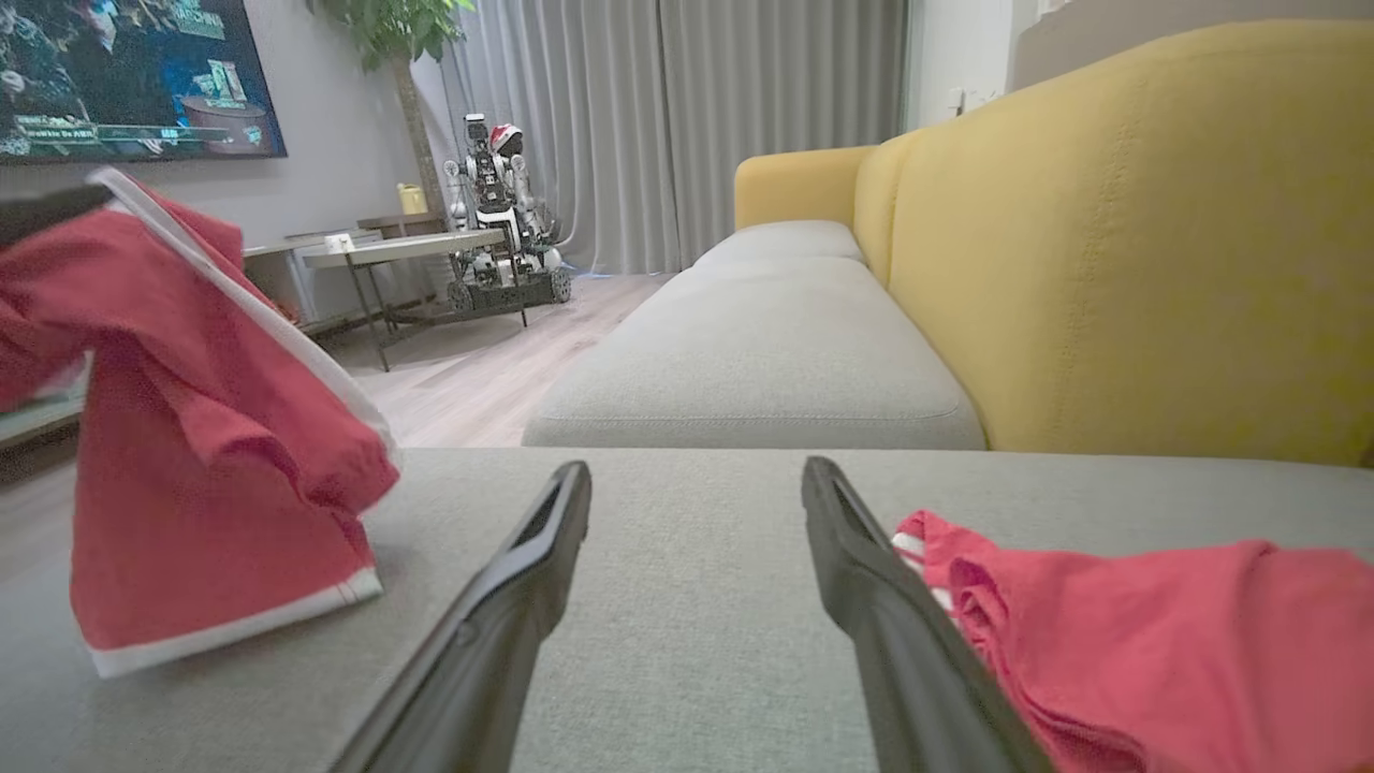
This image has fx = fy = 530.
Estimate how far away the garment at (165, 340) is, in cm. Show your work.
Physical size ≈ 22.0 cm
Edges: (104, 171), (269, 627)
Size in pixels = √((269 - 104)² + (627 - 171)²) = 485 px
Distance from the camera = focal length · physical size / size in pixels = 530 · 22.0 / 485 = 24.0 cm
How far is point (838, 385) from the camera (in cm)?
60.7
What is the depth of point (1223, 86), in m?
0.369
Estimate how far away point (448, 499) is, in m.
0.392
